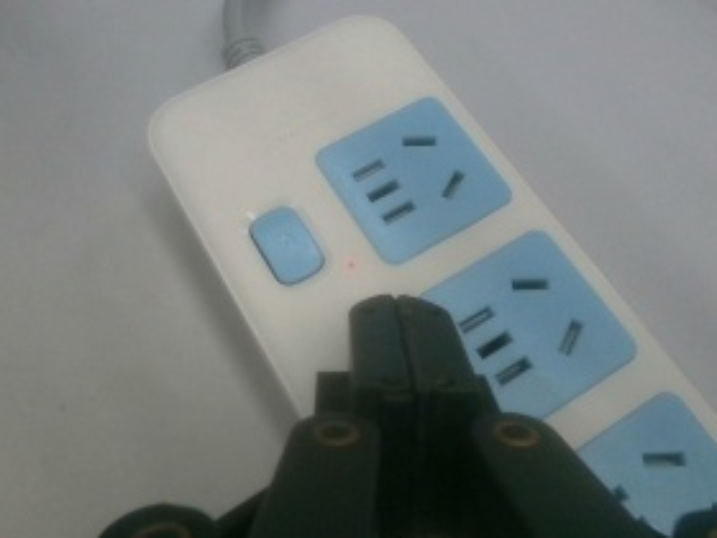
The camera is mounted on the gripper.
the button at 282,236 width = 1.1cm.
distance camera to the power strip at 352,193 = 12.5cm.
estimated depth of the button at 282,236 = 12.1cm.
